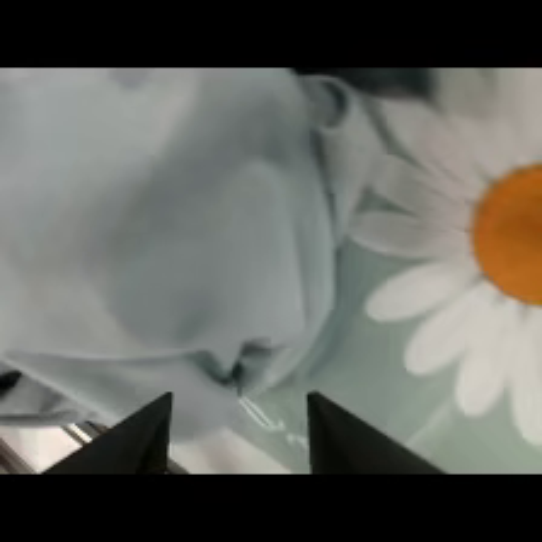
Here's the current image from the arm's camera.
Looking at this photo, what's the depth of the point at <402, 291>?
about 0.192 meters
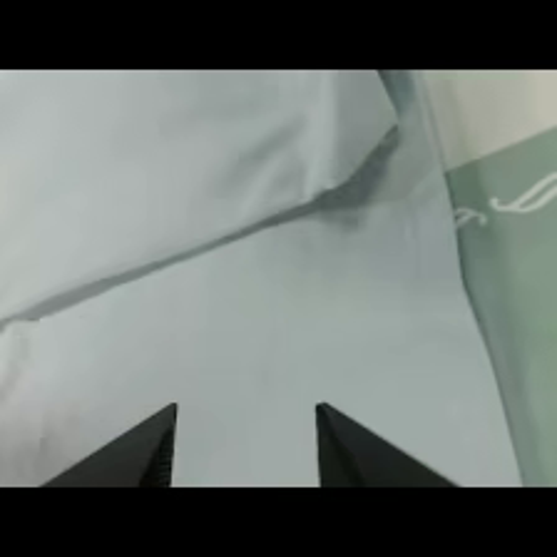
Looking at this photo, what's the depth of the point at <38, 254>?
about 0.399 meters
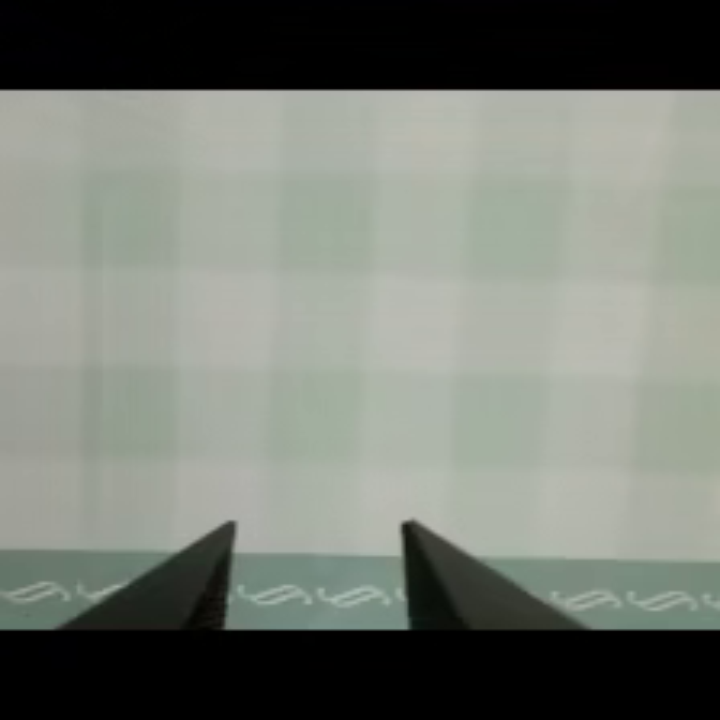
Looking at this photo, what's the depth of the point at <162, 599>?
about 0.142 meters
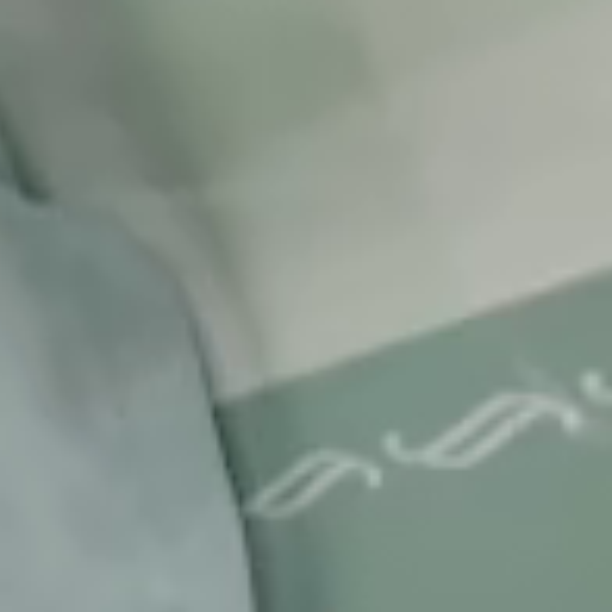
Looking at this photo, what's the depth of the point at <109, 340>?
about 0.274 meters
